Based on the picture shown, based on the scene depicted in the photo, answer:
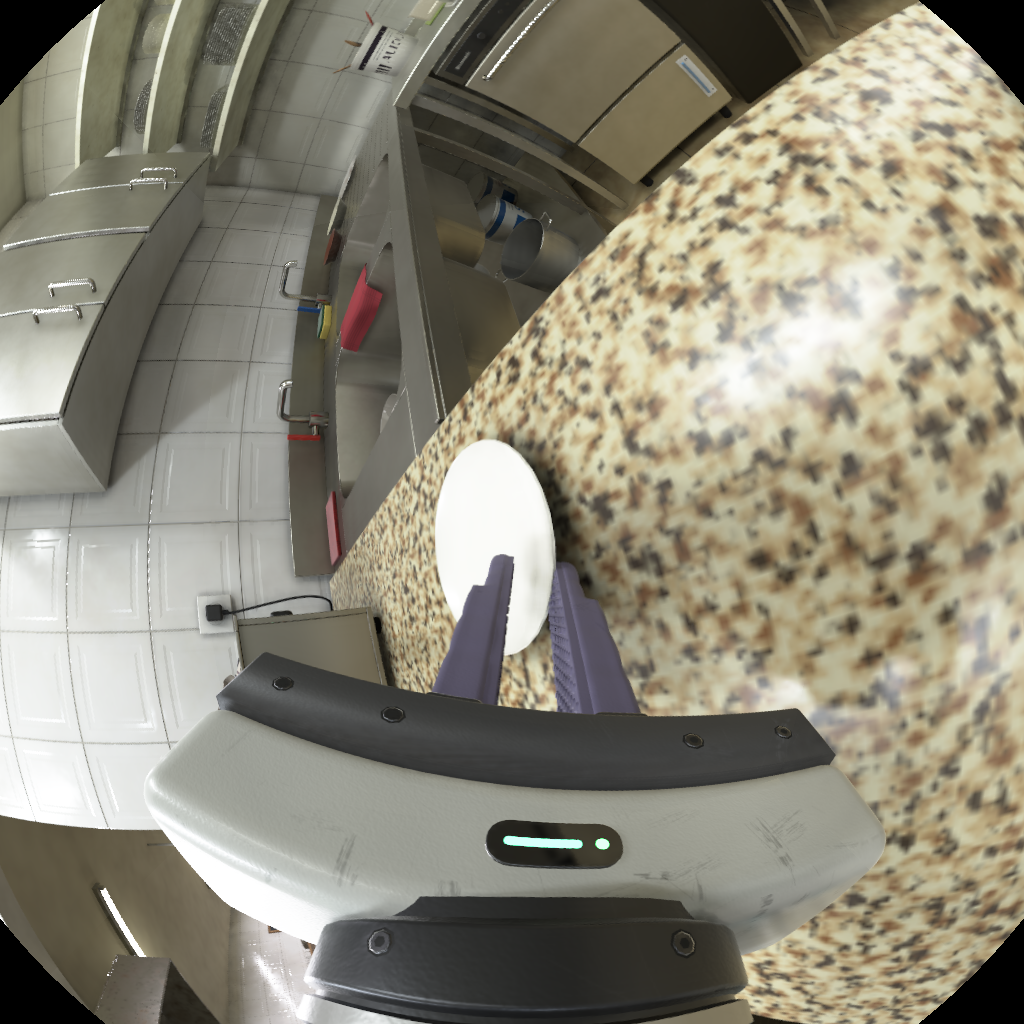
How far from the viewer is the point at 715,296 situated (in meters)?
0.130

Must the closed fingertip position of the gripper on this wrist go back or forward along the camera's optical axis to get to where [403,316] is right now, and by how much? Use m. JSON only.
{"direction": "forward", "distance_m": 0.263}

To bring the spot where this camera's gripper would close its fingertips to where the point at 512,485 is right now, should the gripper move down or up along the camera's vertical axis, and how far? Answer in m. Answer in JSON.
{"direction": "up", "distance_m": 0.051}

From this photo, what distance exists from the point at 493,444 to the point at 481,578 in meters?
0.091

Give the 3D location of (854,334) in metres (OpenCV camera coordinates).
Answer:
(0.115, -0.060, 0.087)

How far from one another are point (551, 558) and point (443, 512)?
4.83 inches

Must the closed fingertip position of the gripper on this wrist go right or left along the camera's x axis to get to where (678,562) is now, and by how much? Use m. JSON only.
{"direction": "right", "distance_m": 0.059}

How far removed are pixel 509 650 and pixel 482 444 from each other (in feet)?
0.416

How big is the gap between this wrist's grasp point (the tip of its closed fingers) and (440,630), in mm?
171

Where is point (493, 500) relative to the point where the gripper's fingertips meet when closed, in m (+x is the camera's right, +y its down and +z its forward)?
(-0.022, -0.043, 0.044)

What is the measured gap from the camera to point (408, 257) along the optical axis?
1.532 ft

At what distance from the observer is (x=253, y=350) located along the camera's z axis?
925 mm

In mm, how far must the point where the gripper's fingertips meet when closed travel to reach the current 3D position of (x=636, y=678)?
74

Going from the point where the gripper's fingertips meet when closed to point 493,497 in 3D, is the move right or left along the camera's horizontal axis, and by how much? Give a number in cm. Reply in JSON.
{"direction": "left", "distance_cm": 2.2}

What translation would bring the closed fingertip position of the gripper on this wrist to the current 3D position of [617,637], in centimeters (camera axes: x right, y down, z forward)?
(4.1, 2.5, -2.5)

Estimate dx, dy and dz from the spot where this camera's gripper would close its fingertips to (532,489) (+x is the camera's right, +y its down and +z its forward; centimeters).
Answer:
(0.1, -4.7, 0.1)

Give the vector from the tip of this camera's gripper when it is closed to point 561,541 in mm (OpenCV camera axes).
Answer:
(17, -20, 7)

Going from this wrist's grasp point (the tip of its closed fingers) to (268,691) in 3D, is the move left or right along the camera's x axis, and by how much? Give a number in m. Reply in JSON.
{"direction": "left", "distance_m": 0.058}

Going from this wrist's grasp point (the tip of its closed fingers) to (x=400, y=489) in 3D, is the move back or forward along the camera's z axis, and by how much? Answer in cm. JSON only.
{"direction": "forward", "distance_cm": 20.5}

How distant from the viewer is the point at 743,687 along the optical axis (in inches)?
4.96
